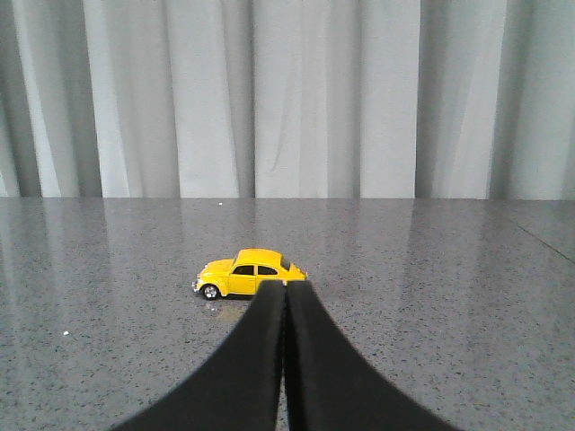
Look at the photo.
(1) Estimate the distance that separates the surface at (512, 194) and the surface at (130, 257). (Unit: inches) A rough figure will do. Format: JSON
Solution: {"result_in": 25}
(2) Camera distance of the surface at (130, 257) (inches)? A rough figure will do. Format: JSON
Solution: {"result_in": 20}
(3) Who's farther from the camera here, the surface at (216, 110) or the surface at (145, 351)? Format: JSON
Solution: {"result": "surface at (216, 110)"}
